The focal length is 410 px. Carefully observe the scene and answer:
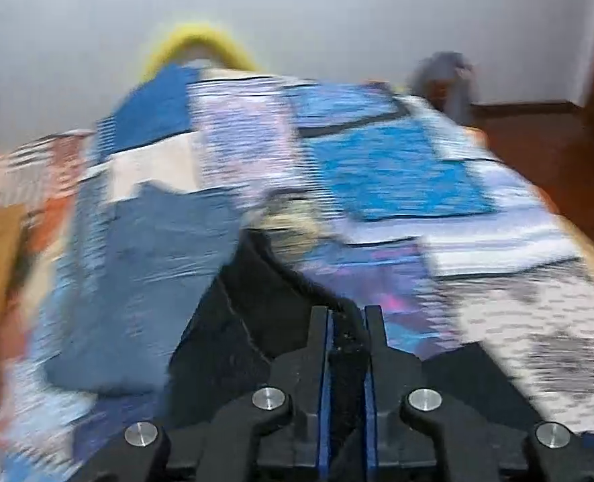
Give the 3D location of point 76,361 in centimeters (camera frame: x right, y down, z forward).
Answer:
(-23.5, 12.9, 38.0)

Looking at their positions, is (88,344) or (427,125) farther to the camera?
(427,125)

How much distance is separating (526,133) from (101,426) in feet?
7.008

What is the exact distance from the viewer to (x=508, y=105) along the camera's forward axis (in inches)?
75.92

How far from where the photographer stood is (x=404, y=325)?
0.396 metres

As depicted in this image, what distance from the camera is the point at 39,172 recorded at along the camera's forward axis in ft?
2.705

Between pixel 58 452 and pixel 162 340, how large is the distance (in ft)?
0.566

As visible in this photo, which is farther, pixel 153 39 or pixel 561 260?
pixel 153 39

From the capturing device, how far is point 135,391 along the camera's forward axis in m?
0.374

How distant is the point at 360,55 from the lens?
156.6 centimetres

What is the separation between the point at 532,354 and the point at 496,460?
0.376m

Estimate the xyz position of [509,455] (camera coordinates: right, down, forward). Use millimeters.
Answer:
(39, 42, 64)

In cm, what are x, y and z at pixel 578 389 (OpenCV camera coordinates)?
(26.9, 15.4, 31.8)

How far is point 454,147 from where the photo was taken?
25.20 inches

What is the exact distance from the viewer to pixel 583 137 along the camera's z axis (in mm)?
1804

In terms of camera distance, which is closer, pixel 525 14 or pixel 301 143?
pixel 301 143

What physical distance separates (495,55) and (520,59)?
0.621ft

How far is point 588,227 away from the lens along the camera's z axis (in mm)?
1308

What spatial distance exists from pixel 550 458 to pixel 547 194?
5.714ft

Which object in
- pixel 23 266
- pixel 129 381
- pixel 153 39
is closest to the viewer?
pixel 129 381

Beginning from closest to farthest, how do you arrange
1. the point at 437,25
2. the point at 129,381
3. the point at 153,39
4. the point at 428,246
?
the point at 129,381 < the point at 428,246 < the point at 153,39 < the point at 437,25

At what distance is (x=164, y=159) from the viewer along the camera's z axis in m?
0.657

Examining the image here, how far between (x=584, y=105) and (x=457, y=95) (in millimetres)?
1111
